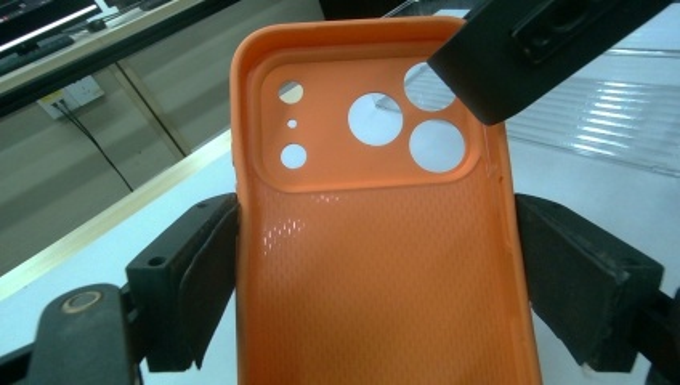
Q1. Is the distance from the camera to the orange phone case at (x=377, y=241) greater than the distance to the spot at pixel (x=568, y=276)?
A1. Yes.

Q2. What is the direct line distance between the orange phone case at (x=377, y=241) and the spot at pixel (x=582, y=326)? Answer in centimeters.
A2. approx 4.6cm

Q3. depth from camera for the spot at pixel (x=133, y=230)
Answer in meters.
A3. The depth is 0.329m.

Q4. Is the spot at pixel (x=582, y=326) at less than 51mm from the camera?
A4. No.

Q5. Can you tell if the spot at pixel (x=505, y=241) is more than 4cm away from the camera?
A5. Yes.

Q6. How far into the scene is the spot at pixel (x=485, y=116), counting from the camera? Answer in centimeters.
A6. The spot at pixel (x=485, y=116) sits about 8.3cm away.

